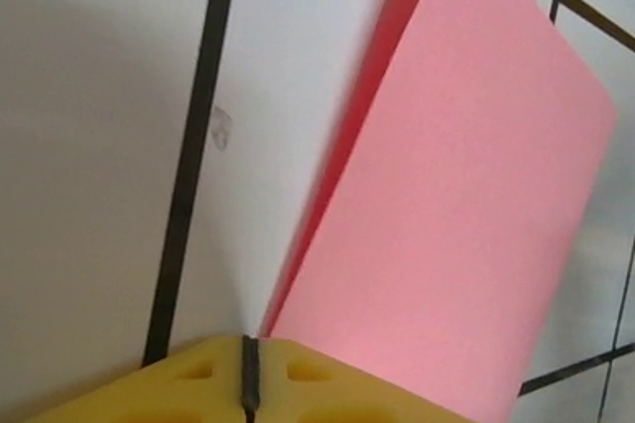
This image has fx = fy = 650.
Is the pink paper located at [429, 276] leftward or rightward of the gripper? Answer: It's right for the pink paper located at [429, 276].
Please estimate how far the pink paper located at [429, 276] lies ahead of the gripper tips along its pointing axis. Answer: Approximately 3.4 cm.
